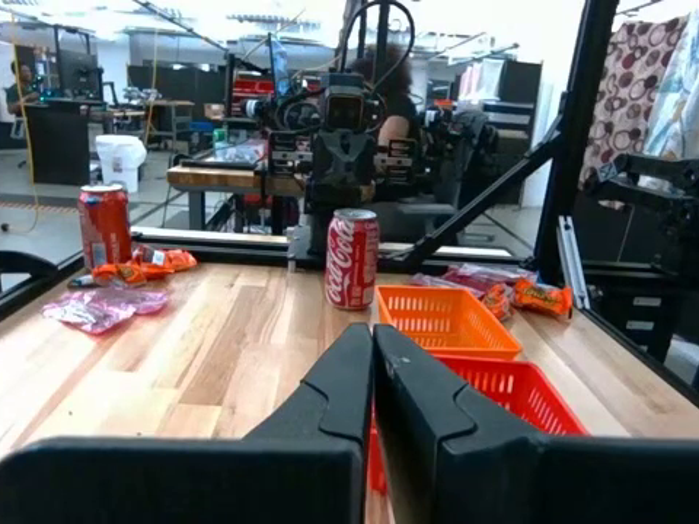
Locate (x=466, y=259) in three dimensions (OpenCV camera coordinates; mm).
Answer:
(202, -4, 826)

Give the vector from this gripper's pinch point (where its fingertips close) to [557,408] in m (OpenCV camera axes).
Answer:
(0.146, 0.088, 0.241)

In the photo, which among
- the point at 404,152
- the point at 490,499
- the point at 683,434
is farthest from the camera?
the point at 404,152

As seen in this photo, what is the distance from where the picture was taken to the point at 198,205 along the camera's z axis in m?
1.86

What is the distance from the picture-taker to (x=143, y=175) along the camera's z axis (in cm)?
553.3

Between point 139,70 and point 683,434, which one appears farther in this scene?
point 139,70

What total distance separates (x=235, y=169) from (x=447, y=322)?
1432 mm

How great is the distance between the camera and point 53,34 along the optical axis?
4.68 meters

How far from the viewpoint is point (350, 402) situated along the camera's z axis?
0.07 metres

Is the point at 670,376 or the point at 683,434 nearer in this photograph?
the point at 683,434

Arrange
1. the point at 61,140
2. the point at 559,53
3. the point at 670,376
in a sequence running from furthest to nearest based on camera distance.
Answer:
the point at 61,140
the point at 559,53
the point at 670,376

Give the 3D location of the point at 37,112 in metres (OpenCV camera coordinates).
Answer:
(-3.268, -1.560, 4.780)

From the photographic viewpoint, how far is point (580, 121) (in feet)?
2.35

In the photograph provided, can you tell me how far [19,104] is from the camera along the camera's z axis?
4703mm

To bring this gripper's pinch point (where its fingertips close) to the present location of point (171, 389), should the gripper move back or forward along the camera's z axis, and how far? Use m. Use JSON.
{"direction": "forward", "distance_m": 0.309}

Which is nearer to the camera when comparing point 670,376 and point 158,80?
point 670,376

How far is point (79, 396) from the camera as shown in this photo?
1.304ft

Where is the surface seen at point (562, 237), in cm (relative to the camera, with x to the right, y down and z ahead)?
(33.1, -3.7, 74.5)

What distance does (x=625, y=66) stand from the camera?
323.8 cm

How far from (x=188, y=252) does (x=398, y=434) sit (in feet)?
2.32

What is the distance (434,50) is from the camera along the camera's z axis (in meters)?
4.37

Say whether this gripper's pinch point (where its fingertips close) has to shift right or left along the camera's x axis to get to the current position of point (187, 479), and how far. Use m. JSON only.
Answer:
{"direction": "left", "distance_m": 0.018}

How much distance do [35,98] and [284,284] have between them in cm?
537.6

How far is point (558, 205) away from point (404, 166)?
28.5 centimetres

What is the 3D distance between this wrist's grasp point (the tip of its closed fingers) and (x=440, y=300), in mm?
464

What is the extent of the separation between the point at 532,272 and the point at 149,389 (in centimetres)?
59.5

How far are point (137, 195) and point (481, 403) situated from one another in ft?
17.98
